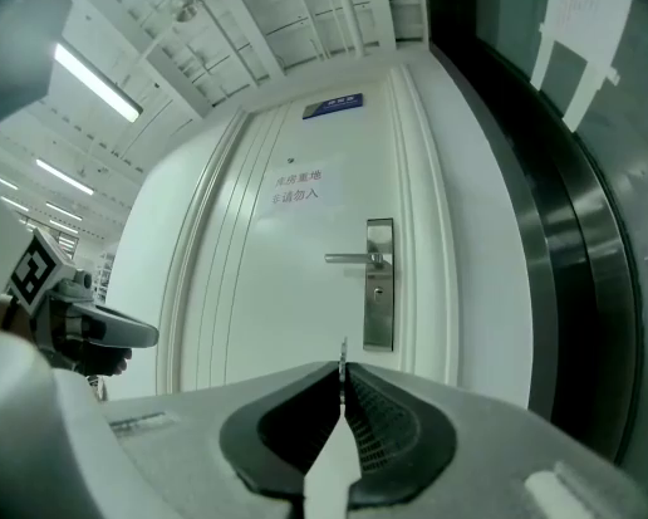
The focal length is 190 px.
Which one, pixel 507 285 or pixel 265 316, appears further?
pixel 265 316

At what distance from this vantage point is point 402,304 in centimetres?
39.6

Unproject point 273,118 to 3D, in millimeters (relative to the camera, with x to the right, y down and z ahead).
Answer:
(-294, -774, 908)

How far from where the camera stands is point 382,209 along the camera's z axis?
0.50 metres

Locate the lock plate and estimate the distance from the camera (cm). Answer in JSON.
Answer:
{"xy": [378, 283], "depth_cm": 43.6}

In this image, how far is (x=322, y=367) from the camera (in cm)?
9.8

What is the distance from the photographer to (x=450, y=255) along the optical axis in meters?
0.35

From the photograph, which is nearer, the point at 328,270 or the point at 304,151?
the point at 328,270

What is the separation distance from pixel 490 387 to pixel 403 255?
1.134 ft

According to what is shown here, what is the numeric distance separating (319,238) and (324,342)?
0.28m

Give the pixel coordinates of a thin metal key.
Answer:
[343,352]

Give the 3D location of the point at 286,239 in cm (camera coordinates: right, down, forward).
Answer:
(-11.6, -6.3, 59.2)

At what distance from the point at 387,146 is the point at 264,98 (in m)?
0.99

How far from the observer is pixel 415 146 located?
0.48m

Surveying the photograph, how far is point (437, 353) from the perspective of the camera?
30.7 cm

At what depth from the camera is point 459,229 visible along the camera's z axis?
37.4cm

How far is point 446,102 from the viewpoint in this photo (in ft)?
1.66

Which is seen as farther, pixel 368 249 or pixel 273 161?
pixel 273 161

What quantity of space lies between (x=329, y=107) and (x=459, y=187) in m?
0.71
